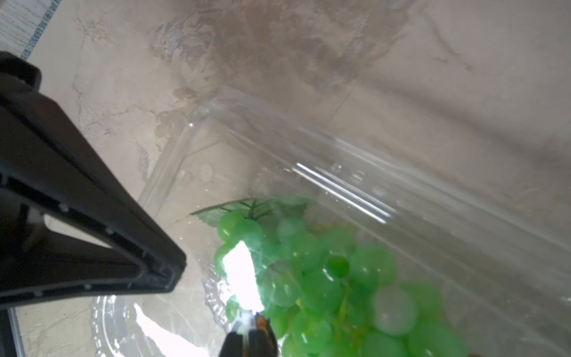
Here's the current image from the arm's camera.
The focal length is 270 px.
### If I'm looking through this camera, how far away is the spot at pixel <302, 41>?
21.5 cm

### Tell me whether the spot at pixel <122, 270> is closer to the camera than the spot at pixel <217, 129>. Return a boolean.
true

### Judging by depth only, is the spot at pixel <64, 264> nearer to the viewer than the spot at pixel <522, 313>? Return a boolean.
true

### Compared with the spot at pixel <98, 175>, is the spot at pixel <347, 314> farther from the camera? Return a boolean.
true

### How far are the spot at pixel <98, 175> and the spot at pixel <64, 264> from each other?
3.7 cm

